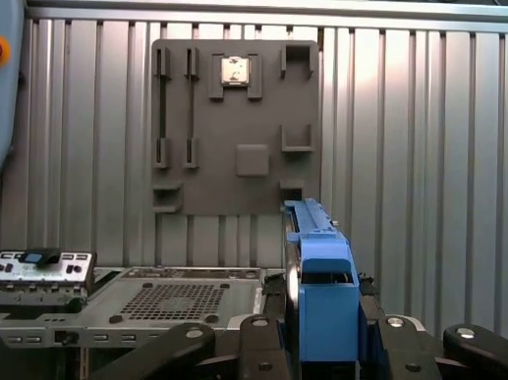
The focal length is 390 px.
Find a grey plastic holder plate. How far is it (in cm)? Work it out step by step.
Position in the image: (236, 130)
Opposite edges: (236, 40), (236, 214)
Size in the image = 214 - 40 = 174 px
Actual size ≈ 21.4 cm
Distance from the camera = focal length × actual size / size in the image = 390 × 21.4 / 174 = 48.0 cm
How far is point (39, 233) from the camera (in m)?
0.478
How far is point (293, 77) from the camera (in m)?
0.482
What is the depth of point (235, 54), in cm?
47.4
